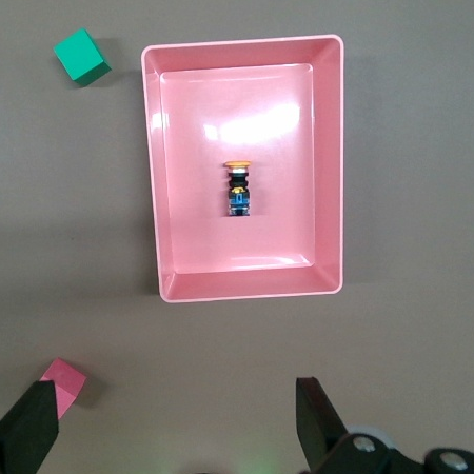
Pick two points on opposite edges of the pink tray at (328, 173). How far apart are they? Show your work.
True span ≈ 32.3 cm
Edges: (241, 41), (256, 297)
Span in the image = √((256 − 241)² + (297 − 41)²) = 256 px
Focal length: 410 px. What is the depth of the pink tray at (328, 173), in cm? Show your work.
Distance from the camera = focal length × true span ÷ span in the image = 410 × 32.3 ÷ 256 = 51.7 cm
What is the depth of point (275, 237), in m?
0.620
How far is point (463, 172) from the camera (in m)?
0.598
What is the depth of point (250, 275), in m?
0.612
